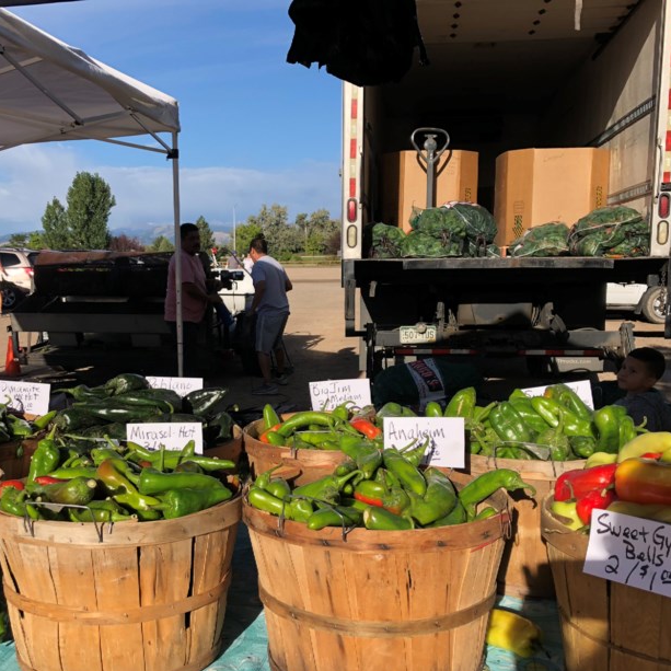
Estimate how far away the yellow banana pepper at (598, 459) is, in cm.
231.8
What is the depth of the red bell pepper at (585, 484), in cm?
210.0
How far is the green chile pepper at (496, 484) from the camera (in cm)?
228.3
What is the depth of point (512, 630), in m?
2.344
